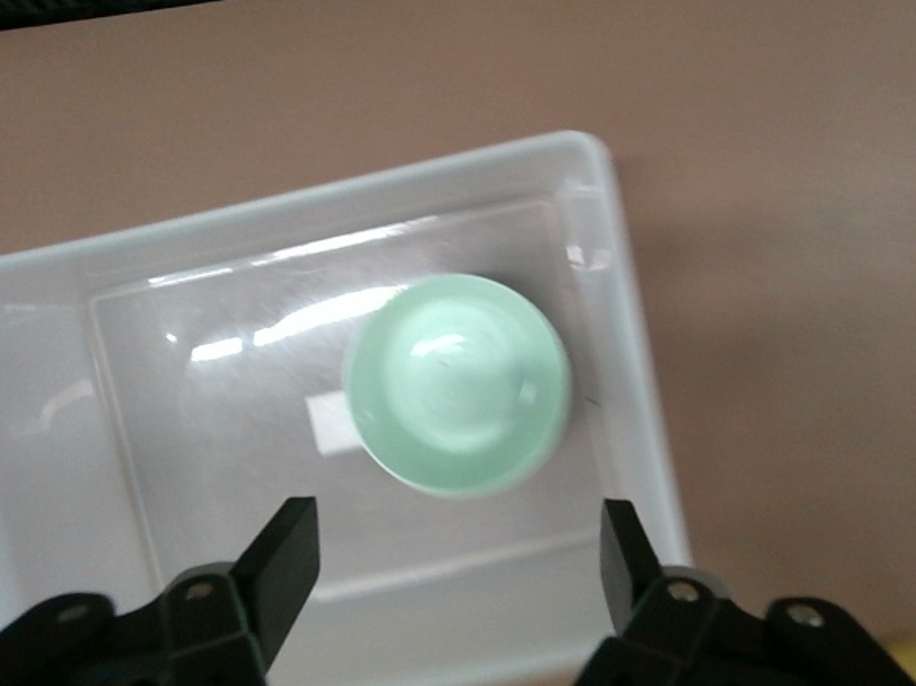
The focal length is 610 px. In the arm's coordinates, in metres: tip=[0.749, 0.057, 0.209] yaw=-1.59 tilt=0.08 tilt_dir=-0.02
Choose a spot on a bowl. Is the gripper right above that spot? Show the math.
Bowl: at (456, 385)
Going straight down, the gripper lands at: (480, 416)
Error right in the picture ≈ -0.015 m
Error up in the picture ≈ 0.020 m
Picture right, in the arm's axes = (cos(yaw), sin(yaw)) = (cos(-1.59), sin(-1.59)) = (-0.019, -1.000)
Picture up, in the arm's axes = (-sin(yaw), cos(yaw)) = (1.000, -0.019)
Move = error right × picture right + error up × picture up = -0.015 × (-0.019, -1.000) + 0.020 × (1.000, -0.019) = (0.020, 0.015) m
Goal = tip + move = (0.749, 0.057) + (0.020, 0.015) = (0.769, 0.072) m
Length of the move = √(0.020² + 0.015²) = 0.025 m
Lined up (within 0.02 m)? 0.025 ≥ 0.02, so no
